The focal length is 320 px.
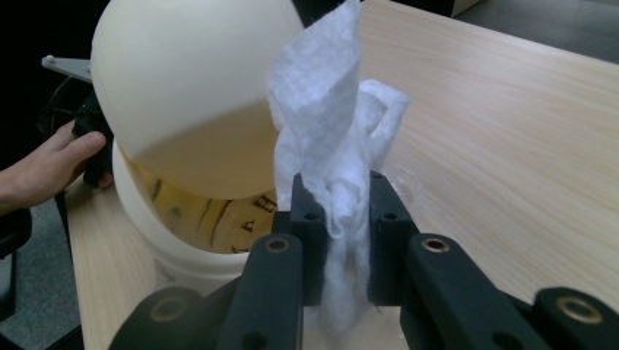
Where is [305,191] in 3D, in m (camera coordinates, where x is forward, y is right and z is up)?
(0.090, -0.001, -0.005)

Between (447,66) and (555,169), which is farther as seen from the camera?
(447,66)

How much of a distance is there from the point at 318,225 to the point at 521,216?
258 mm

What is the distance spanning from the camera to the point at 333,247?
0.273 ft

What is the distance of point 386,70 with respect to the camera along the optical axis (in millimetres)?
438

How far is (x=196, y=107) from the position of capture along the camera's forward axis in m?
0.135

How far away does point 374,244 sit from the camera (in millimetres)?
81

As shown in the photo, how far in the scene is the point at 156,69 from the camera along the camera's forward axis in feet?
0.429

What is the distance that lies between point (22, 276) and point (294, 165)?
159.1 centimetres

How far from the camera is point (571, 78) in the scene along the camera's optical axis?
0.361 m

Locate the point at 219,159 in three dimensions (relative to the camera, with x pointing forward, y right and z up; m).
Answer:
(0.157, -0.044, 0.007)

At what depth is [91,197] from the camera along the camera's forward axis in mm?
384

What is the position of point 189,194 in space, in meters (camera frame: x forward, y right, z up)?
(0.221, -0.084, -0.014)

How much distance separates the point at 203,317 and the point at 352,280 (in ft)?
0.138

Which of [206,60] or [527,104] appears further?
[527,104]

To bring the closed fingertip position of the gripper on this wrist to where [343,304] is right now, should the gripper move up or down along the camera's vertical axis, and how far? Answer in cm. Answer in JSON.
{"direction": "down", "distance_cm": 2.8}

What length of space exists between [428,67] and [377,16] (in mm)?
183

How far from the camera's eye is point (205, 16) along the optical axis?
5.14 inches

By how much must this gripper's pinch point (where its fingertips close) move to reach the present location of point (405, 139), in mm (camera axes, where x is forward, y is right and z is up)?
(235, 96, 45)

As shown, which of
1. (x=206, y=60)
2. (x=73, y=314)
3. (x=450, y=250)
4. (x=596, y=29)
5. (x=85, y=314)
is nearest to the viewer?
(x=450, y=250)

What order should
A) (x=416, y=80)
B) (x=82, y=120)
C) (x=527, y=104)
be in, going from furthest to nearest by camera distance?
(x=416, y=80) → (x=527, y=104) → (x=82, y=120)

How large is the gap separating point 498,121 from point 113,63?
352 mm

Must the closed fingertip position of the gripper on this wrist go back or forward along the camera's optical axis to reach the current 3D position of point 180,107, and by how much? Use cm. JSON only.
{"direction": "forward", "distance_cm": 2.2}

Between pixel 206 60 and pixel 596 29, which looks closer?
pixel 206 60

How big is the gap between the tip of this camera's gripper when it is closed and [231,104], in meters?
0.058

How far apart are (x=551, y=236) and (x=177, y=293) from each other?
290 mm

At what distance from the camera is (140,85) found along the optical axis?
0.433ft
